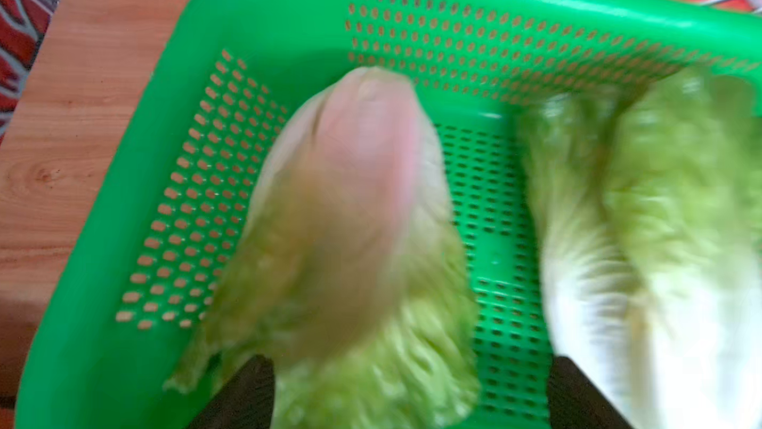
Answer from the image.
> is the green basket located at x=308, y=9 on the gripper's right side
No
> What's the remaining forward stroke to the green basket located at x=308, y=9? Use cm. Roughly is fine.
17 centimetres
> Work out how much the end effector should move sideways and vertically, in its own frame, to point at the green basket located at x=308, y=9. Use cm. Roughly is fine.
Left by 6 centimetres and up by 7 centimetres
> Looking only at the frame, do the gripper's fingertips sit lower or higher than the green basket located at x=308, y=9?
Lower
